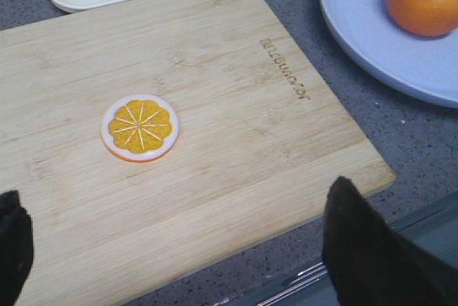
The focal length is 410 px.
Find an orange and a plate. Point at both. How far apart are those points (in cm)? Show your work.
Orange: pixel (141, 124), depth ≈ 30.4 cm
Plate: pixel (413, 65), depth ≈ 36.6 cm
Difference across the image ≈ 23.9 cm
Depth difference = 36.6 - 30.4 = 6.2 cm
Total distance = √(difference across the image² + depth difference²) = √(23.9² + 6.2²) = 24.7 cm
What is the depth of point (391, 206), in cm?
29.7
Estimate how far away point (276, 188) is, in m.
0.29
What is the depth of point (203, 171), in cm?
29.2
